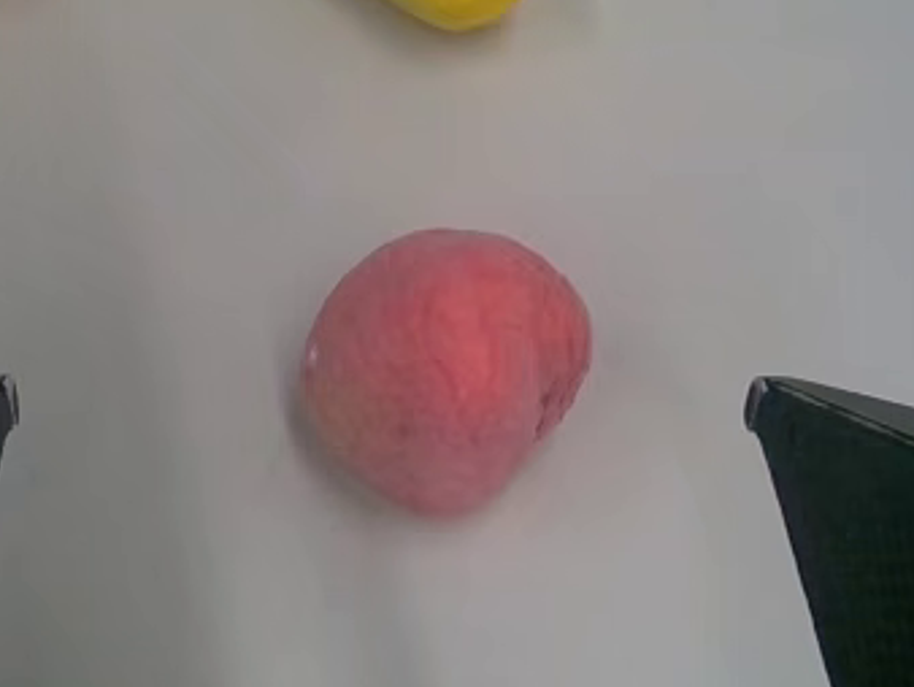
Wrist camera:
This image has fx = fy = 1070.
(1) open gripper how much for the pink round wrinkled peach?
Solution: roughly 5.2 cm
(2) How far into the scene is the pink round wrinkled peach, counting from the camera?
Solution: roughly 20.3 cm
